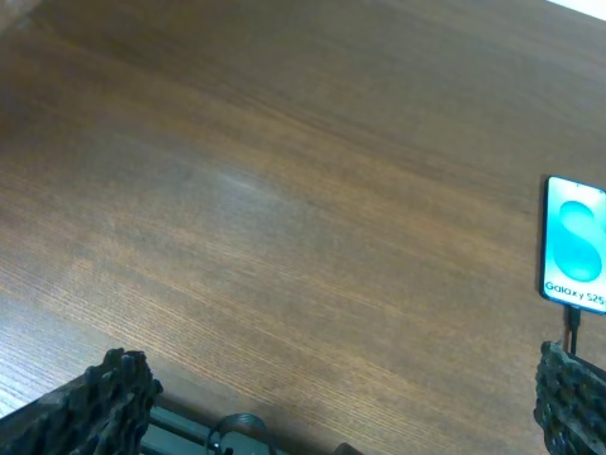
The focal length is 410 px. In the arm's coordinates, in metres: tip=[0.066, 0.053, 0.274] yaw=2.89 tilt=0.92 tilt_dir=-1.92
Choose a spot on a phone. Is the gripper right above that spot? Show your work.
Phone: at (576, 271)
Spot straight below the gripper: (301, 414)
Offset right in the image ≈ 0.285 m
Offset up in the image ≈ 0.144 m
Image right, in the arm's axes = (cos(yaw), sin(yaw)) = (cos(2.89), sin(2.89)) = (-0.969, 0.249)
Image up, in the arm's axes = (-sin(yaw), cos(yaw)) = (-0.249, -0.969)
Move = offset right · image right + offset up · image up = 0.285 · (-0.969, 0.249) + 0.144 · (-0.249, -0.969) = (-0.312, -0.069) m
New position = tip + move = (0.066, 0.053) + (-0.312, -0.069) = (-0.246, -0.016) m
Length of the move = √((-0.312)² + (-0.069)²) = 0.320 m
Lined up (within 0.02 m)? 0.320 ≥ 0.02, so no
